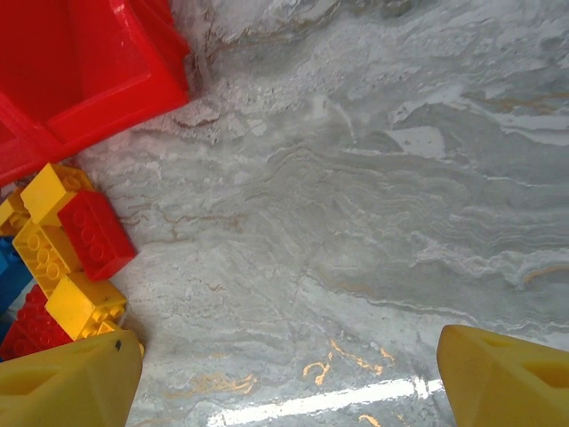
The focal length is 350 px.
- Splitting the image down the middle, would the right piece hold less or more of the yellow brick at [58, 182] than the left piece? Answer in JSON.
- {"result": "less"}
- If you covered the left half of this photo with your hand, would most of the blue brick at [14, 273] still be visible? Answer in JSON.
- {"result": "no"}
